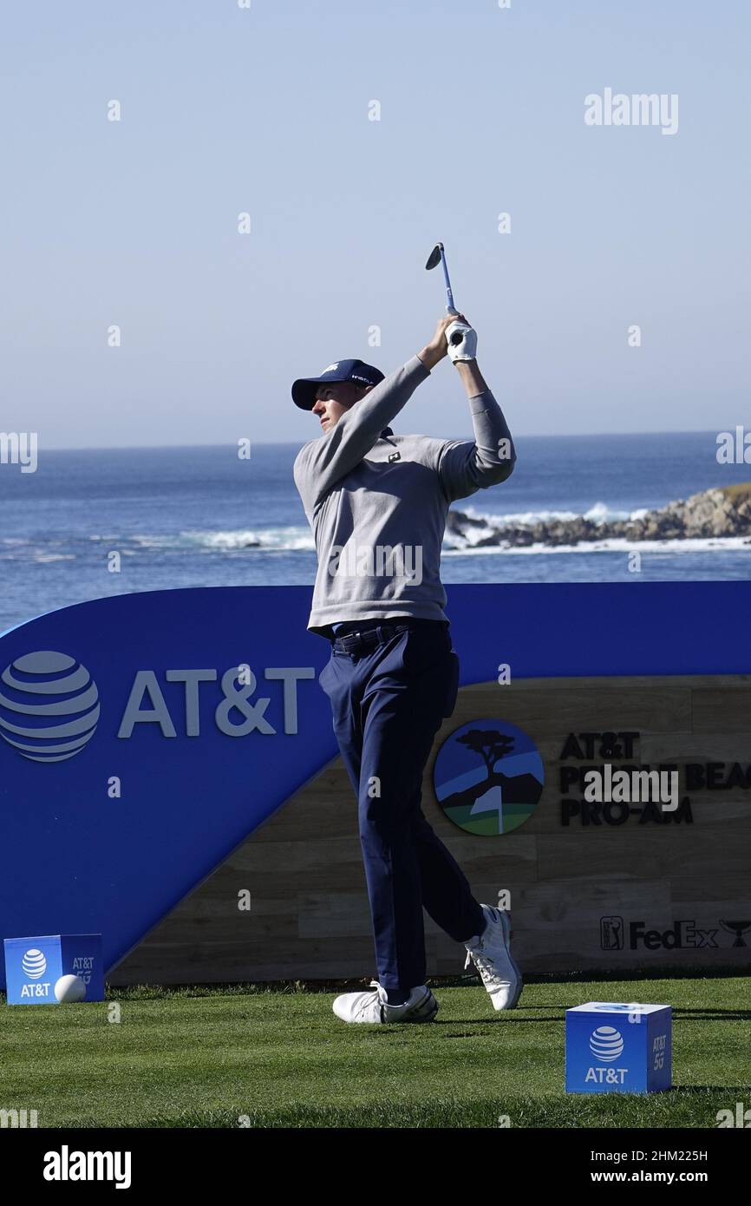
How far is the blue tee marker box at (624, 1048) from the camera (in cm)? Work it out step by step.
Edges: (564, 1048), (672, 1048)
Actual size ≈ 21.9 cm
Size in pixels = 672 − 564 = 108 px
Focal length ≈ 3380 px
Depth = focal length × actual size / size in pixels = 3380 × 21.9 / 108 = 685.4 cm
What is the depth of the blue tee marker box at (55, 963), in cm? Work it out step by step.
Edges: (5, 970), (103, 970)
Actual size ≈ 31.4 cm
Size in pixels = 103 − 5 = 98 px
Depth = focal length × actual size / size in pixels = 3380 × 31.4 / 98 = 1083.0 cm
